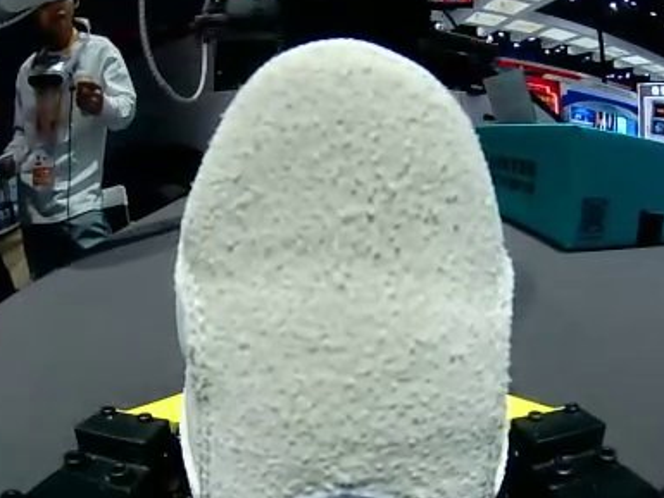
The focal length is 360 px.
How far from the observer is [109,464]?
58 mm

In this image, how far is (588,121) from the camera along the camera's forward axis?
15.689 feet

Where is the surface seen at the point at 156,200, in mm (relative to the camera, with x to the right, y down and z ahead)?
(-1307, -366, 2486)

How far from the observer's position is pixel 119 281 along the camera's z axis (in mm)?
325

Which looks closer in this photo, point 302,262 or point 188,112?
point 302,262

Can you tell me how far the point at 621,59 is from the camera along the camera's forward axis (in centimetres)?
438.9

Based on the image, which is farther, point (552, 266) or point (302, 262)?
point (552, 266)

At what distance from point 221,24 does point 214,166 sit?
117mm

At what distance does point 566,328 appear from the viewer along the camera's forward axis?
0.203 meters

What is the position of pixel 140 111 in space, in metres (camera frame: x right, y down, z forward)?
(-1.435, -1.042, 2.339)

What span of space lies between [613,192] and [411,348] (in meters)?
0.419

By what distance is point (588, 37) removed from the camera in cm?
446.5

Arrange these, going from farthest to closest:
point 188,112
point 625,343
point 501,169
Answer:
point 188,112
point 501,169
point 625,343

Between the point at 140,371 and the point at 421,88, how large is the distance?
0.203 meters

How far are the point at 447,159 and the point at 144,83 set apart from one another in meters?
2.945

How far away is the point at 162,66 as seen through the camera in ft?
7.481

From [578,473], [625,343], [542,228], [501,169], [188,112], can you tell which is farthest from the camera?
[188,112]

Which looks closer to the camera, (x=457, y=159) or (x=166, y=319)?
(x=457, y=159)

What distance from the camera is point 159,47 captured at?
7.402ft

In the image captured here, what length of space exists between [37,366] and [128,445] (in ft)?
0.635

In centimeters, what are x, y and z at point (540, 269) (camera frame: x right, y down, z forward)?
(19.8, 1.8, 30.7)

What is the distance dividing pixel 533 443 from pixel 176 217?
0.652 metres

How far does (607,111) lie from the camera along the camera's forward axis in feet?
15.341
